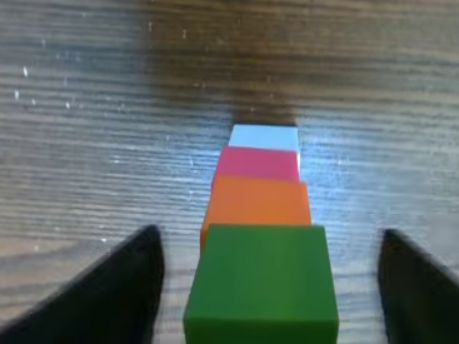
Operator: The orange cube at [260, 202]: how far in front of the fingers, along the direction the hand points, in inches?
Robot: About 0.4 inches
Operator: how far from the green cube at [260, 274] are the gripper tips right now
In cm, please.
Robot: About 2.4 centimetres
